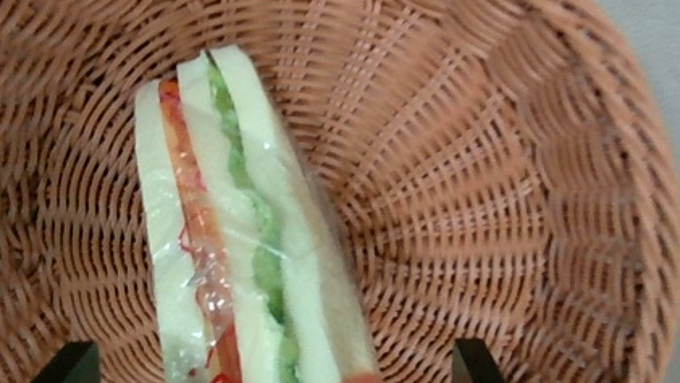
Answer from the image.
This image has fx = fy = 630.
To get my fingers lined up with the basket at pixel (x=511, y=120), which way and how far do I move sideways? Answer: right 0.075 m
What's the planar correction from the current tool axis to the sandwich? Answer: left 0.020 m, up 0.004 m
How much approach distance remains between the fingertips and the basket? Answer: 0.093 m
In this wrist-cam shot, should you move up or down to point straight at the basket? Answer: up
